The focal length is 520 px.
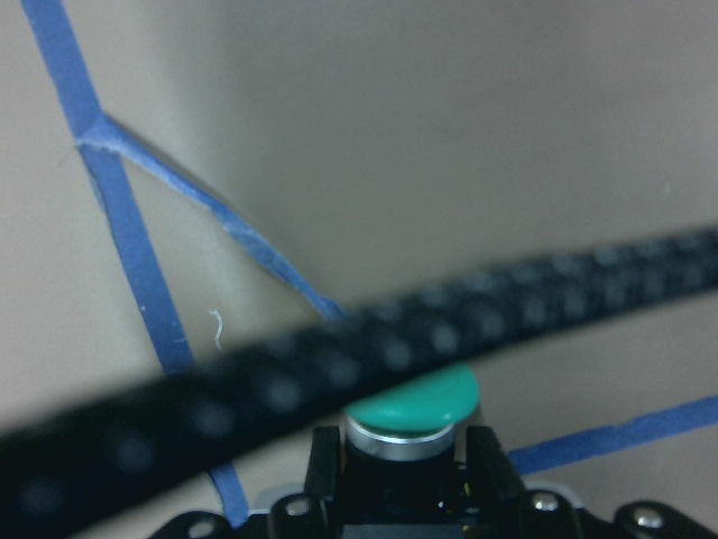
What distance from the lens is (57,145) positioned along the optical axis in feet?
0.458

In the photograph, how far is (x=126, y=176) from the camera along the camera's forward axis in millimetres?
142

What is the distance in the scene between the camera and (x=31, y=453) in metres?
0.127

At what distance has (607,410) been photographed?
0.161m

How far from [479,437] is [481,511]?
0.066 ft

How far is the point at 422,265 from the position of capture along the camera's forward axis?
14.9 cm

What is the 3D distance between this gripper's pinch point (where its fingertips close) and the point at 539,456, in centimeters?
4.3

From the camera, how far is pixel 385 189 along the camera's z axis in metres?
0.144

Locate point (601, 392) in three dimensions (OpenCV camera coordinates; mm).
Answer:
(73, 37, 159)

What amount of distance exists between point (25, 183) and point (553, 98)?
5.72 inches

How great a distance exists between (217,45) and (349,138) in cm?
4.2

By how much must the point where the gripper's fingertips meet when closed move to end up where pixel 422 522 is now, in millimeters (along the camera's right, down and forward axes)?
(2, 2, -38)

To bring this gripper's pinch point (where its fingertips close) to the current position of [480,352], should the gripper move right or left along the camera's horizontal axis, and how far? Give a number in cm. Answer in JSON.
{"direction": "right", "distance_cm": 2.3}

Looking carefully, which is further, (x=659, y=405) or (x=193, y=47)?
(x=659, y=405)

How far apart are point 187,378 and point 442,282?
7.9 cm

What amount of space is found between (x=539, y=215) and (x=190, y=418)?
110mm

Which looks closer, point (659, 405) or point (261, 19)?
point (261, 19)

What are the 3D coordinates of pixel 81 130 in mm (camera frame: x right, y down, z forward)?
(-75, -38, 139)

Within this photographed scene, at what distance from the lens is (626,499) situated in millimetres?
167

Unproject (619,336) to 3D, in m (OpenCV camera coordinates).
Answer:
(0.077, 0.019, 0.156)

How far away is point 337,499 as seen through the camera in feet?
0.415

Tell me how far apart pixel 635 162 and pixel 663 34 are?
0.034 metres

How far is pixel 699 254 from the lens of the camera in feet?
0.496
